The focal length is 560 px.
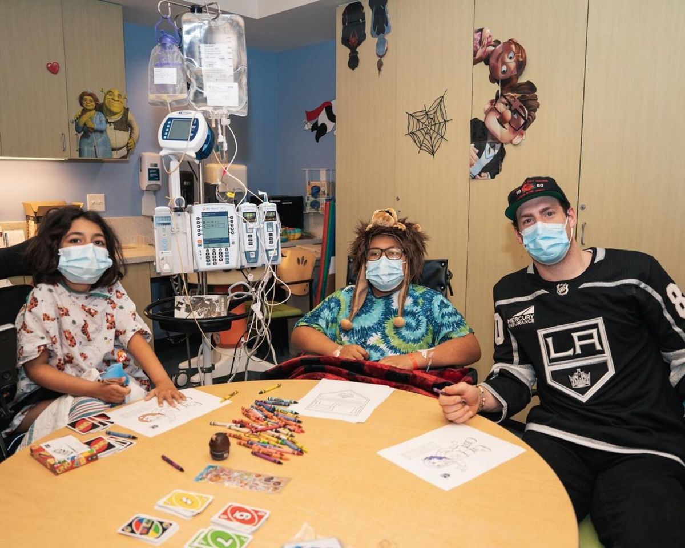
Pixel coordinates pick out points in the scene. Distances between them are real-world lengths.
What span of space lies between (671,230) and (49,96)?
3.69 metres

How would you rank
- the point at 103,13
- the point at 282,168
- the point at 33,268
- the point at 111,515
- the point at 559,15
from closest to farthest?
1. the point at 111,515
2. the point at 33,268
3. the point at 559,15
4. the point at 103,13
5. the point at 282,168

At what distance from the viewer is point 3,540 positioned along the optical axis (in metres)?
0.96

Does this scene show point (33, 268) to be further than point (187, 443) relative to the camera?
Yes

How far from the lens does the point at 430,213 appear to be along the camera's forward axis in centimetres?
351

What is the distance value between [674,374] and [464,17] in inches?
93.0

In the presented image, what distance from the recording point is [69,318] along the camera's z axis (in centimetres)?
191

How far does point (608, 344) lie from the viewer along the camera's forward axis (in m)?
1.65

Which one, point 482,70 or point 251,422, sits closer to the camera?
point 251,422

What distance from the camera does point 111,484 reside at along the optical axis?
45.2 inches

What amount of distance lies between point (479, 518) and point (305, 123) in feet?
14.9

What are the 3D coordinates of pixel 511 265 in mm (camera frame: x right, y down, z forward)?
(950, -47, 3176)

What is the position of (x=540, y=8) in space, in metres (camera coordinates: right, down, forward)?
(1.02, -1.36, 2.90)

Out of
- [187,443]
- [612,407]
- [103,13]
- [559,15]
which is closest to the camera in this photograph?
[187,443]

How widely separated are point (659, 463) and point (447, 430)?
57cm

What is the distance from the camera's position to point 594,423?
1.61m

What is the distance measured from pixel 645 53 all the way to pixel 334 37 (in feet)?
9.23

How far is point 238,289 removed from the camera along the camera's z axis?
397 centimetres

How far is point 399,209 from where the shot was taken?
12.1ft

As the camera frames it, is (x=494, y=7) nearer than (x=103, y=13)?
Yes

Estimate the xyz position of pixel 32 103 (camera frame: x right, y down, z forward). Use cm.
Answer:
(-196, -108, 357)

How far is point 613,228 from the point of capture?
110 inches

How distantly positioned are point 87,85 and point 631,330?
3.63 metres
